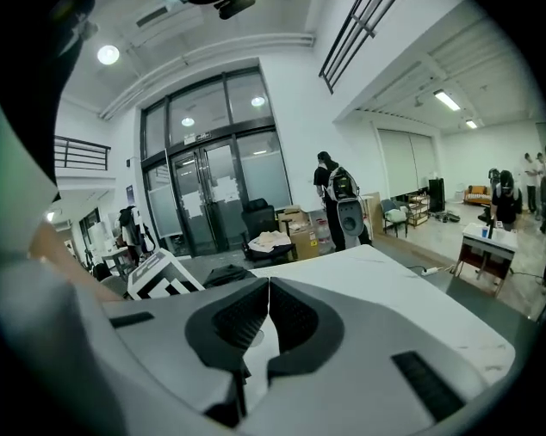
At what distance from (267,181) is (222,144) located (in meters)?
1.280

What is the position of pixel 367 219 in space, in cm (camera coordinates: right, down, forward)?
(143.7, 3.1, 173.5)

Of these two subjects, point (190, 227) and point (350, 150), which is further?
point (190, 227)

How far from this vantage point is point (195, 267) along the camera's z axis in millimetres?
2390

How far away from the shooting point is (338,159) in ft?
7.669

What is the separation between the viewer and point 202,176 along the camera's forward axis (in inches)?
100.29

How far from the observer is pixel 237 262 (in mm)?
2358

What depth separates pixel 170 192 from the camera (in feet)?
8.460

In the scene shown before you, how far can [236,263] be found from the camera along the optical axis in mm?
2332

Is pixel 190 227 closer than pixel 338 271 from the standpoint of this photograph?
No

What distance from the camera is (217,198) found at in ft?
8.734

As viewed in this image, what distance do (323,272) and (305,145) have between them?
2466mm

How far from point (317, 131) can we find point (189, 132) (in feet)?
9.293

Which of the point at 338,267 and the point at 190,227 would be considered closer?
the point at 338,267

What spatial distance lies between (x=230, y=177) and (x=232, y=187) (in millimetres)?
205

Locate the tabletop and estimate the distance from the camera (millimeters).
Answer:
(386, 280), 321 millimeters

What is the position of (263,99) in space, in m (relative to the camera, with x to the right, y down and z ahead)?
(-0.221, -2.696, 2.324)

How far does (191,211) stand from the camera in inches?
105.21
